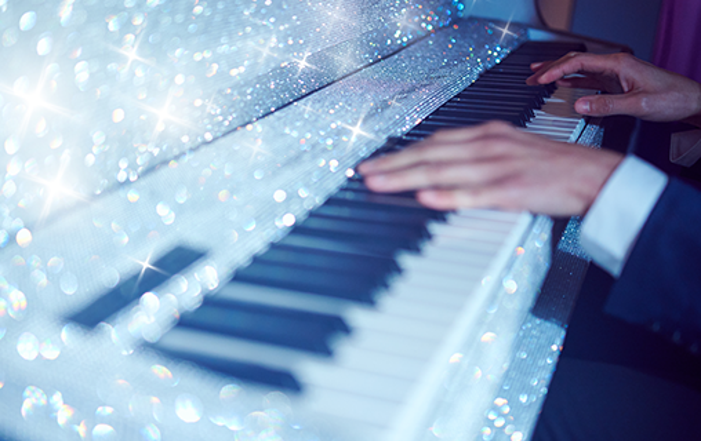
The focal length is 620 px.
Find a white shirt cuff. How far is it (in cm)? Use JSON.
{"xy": [621, 212], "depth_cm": 38.9}
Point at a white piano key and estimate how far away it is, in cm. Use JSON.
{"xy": [353, 381], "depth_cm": 29.0}
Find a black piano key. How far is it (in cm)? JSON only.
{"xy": [267, 324], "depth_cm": 30.9}
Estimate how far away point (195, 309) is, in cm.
31.4
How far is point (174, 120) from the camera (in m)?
0.398
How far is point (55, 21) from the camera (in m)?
0.336
